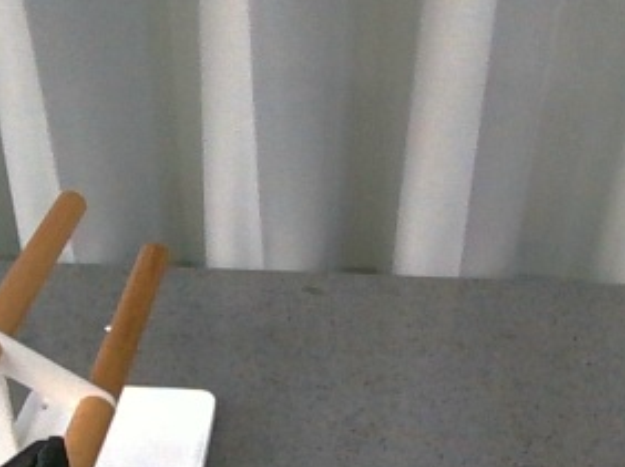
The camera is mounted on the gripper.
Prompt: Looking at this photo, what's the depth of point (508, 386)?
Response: about 21.7 in

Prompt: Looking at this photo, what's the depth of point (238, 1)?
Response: about 22.1 in

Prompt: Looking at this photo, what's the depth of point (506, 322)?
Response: about 24.4 in

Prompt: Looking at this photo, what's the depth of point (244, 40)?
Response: about 22.5 in

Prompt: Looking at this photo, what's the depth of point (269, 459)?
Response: about 19.0 in

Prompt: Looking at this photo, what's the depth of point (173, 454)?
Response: about 18.7 in

